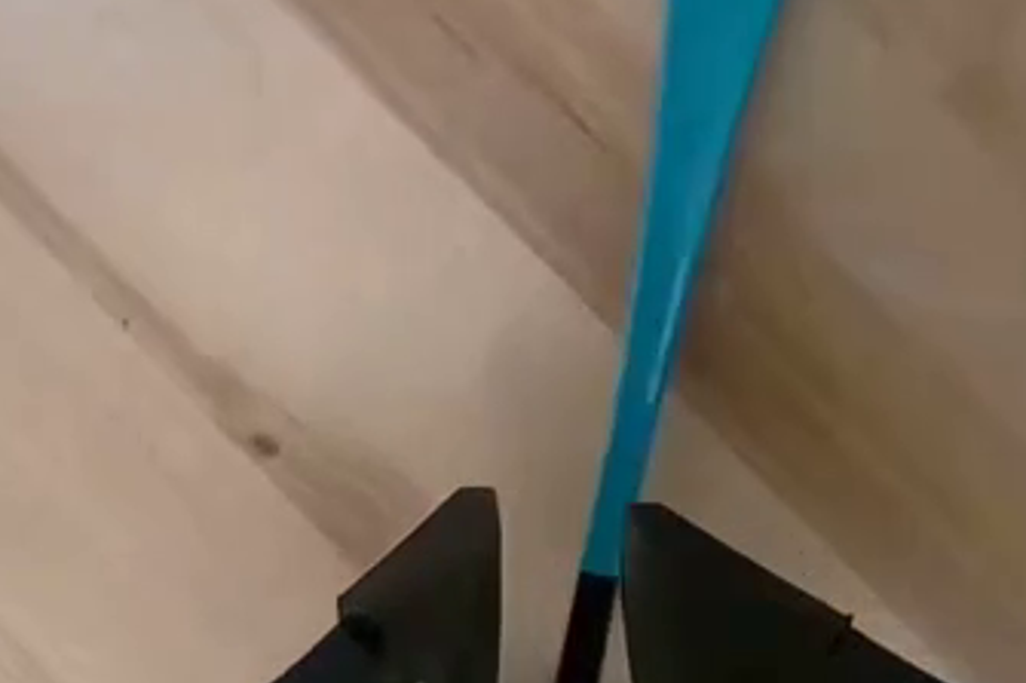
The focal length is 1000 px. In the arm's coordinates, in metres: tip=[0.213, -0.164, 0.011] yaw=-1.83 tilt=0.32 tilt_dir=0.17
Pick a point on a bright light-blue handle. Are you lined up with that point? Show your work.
Bright light-blue handle: at (712, 154)
Where the gripper would land: (592, 514)
Offset right in the picture ≈ 0.014 m
Offset up in the picture ≈ 0.045 m
Picture right, in the arm's axes = (cos(yaw), sin(yaw)) = (cos(-1.83), sin(-1.83)) = (-0.256, -0.967)
Picture up, in the arm's axes = (-sin(yaw), cos(yaw)) = (0.967, -0.256)
Move = offset right * picture right + offset up * picture up = 0.014 * (-0.256, -0.967) + 0.045 * (0.967, -0.256) = (0.040, -0.025) m
Goal = tip + move = (0.213, -0.164) + (0.040, -0.025) = (0.253, -0.189) m
Length of the move = sqrt(0.040^2 + (-0.025)^2) = 0.047 m
Lined up (within 0.02 m)? 0.047 >= 0.02, so no
